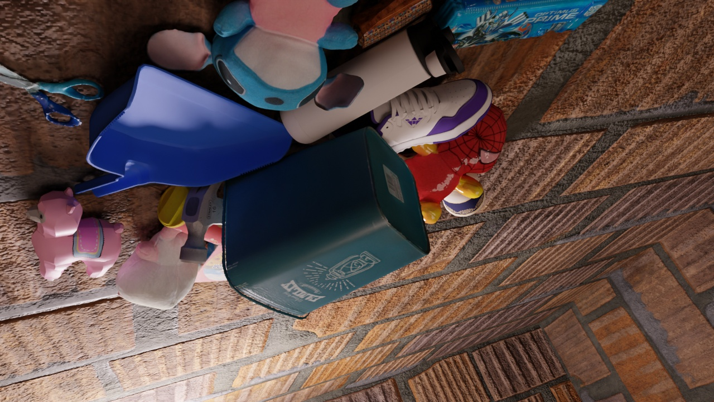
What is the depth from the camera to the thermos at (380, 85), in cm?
62.0
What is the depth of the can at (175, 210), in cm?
77.6
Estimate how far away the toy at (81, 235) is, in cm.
70.5
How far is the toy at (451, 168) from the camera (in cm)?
83.2
